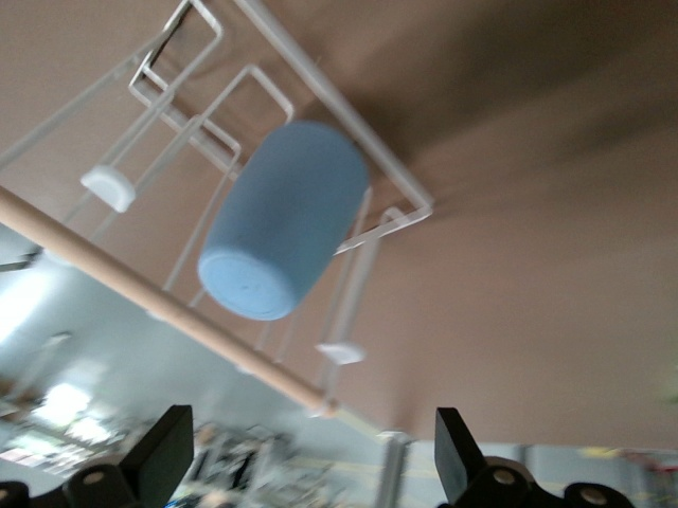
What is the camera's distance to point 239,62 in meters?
0.28

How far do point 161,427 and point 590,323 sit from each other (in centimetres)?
41.6

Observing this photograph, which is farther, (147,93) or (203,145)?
(203,145)

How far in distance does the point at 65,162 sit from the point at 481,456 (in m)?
0.49

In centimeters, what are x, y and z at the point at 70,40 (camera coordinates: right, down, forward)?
(-20.6, -16.5, 30.9)

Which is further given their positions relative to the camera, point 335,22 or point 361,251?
point 361,251

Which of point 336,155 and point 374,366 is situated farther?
point 374,366

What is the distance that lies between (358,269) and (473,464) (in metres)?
0.23

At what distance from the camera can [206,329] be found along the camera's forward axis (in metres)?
0.24

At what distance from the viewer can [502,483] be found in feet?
0.33

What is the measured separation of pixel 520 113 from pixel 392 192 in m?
0.11

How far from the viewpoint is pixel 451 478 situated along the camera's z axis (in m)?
0.12

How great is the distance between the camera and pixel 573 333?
0.43 metres

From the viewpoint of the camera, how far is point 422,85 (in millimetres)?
263

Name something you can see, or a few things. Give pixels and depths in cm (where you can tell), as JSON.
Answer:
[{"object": "light-blue cup", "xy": [286, 221], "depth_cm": 21.5}, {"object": "wire rack", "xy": [318, 94]}, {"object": "wooden dowel", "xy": [106, 264], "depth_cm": 21.1}]

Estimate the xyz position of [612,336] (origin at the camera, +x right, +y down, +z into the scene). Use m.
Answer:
(0.277, 0.079, 0.416)

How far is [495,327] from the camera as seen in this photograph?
1.518ft

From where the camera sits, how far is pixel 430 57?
0.814 ft
